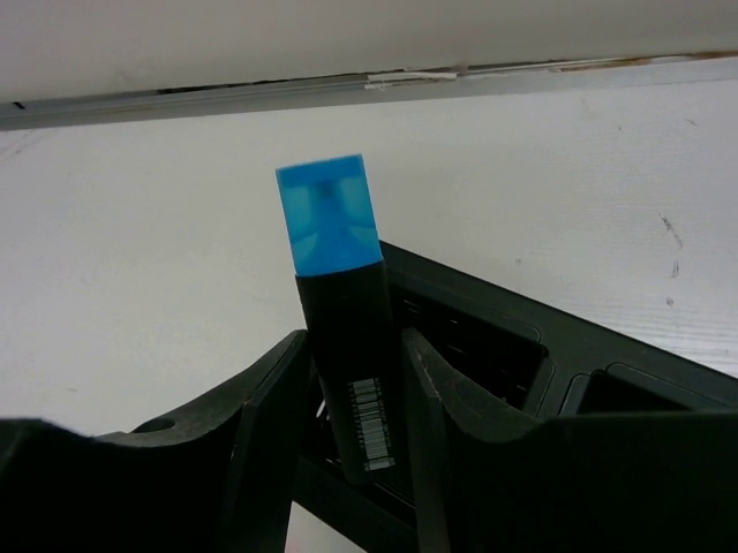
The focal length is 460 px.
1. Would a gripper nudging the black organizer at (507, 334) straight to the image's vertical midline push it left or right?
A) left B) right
A
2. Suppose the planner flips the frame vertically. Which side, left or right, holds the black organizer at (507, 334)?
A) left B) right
B
